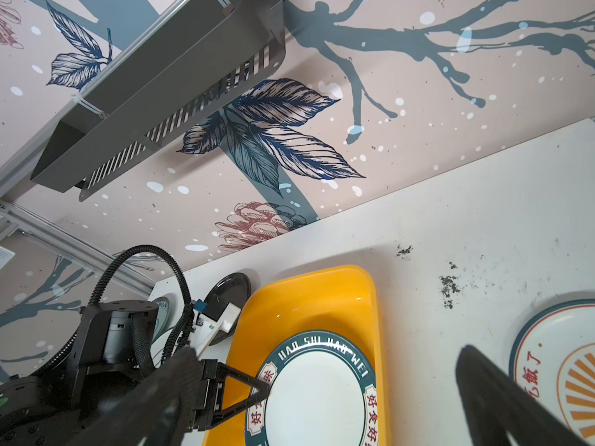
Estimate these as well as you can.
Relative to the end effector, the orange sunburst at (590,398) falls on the right.
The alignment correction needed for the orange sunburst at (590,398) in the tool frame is 252mm to the right and 176mm down.
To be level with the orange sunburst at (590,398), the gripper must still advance 89mm.
